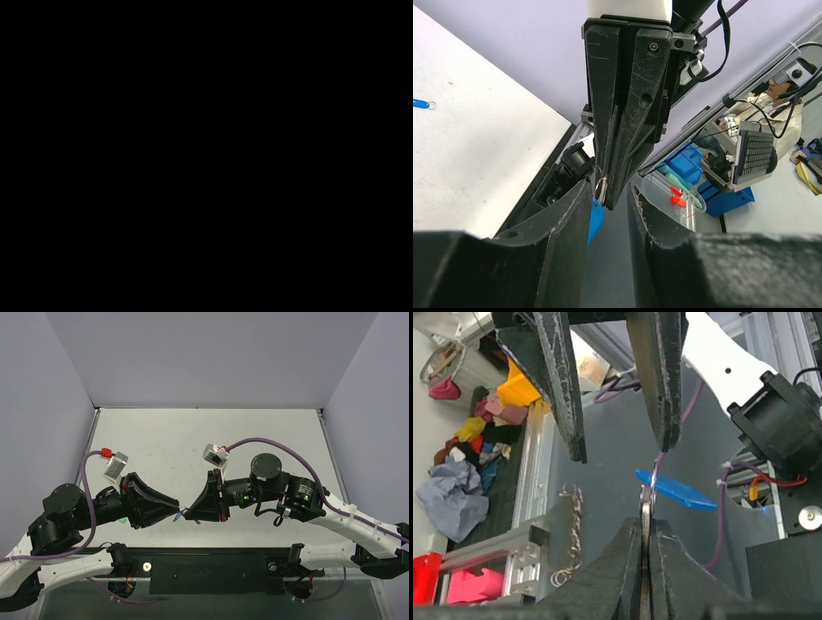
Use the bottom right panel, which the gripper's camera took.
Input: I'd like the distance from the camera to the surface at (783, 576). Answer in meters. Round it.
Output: 0.51 m
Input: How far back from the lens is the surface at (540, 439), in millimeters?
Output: 948 mm
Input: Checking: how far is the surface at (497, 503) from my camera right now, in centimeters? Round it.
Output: 247 cm
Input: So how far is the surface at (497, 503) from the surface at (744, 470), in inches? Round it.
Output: 80 in
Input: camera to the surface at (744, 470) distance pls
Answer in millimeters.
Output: 600 mm
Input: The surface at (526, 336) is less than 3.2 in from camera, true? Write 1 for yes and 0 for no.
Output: 0
